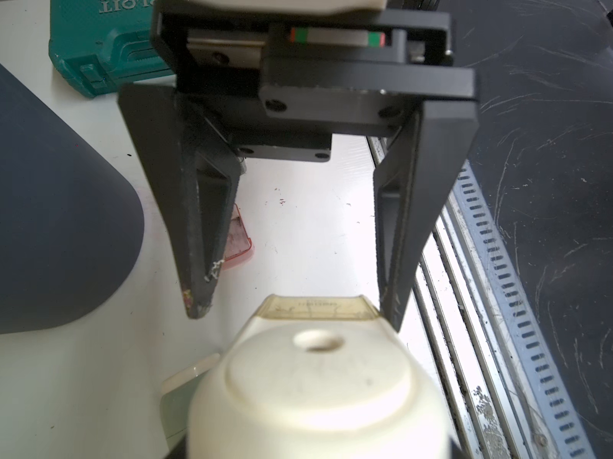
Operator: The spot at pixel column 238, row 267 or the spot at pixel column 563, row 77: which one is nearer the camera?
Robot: spot at pixel column 238, row 267
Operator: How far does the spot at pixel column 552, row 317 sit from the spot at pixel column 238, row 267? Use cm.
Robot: 38
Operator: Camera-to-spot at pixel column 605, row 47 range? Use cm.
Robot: 42
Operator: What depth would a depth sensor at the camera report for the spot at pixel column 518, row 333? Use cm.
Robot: 29
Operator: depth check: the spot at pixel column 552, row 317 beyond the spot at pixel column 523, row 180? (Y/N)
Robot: N
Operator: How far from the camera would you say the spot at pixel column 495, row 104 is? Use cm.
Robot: 38
